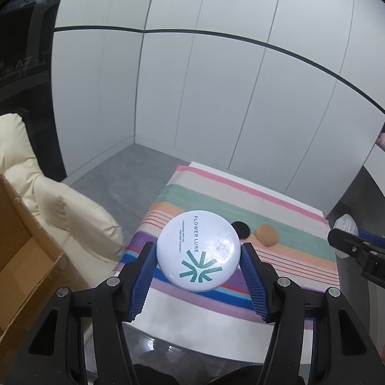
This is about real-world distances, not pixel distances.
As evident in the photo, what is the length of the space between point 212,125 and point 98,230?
1104 mm

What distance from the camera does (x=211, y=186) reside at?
1.862 feet

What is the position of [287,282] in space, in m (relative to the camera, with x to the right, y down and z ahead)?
(0.044, 0.041, 0.069)

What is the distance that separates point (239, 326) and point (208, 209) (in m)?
0.31

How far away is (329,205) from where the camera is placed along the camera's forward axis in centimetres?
112.4

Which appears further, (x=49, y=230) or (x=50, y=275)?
(x=49, y=230)

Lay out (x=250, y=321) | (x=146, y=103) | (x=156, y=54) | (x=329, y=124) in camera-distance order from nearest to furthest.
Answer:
(x=250, y=321), (x=329, y=124), (x=156, y=54), (x=146, y=103)

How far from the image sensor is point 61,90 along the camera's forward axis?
27.49 inches

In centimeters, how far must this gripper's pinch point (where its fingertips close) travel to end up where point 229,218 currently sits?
36.3

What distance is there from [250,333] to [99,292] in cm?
33.5

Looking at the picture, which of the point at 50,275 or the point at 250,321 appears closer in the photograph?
the point at 50,275

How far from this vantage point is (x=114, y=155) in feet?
4.64

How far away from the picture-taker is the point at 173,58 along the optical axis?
1030mm

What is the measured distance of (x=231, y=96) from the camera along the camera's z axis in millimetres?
1049

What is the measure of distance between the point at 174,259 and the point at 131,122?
158.3 cm

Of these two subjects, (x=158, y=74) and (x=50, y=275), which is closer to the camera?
(x=50, y=275)

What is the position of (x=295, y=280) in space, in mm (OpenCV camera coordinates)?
(251, 214, 355)

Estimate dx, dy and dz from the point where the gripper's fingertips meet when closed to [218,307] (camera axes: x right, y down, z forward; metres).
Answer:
(0.046, 0.180, 0.168)

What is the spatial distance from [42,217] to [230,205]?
1.857 ft

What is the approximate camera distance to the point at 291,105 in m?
0.91

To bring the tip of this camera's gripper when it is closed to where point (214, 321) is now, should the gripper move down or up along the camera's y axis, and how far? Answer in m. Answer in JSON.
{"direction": "down", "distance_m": 0.198}

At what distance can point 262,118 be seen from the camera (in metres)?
1.04

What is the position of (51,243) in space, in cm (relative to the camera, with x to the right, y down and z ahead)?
(-18.7, 6.5, 17.9)

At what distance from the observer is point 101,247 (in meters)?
0.35

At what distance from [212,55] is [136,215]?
1118mm

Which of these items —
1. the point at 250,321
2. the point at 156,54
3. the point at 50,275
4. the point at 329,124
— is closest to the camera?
the point at 50,275

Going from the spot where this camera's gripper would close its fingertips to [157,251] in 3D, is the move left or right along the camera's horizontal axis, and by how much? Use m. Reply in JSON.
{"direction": "left", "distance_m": 0.026}
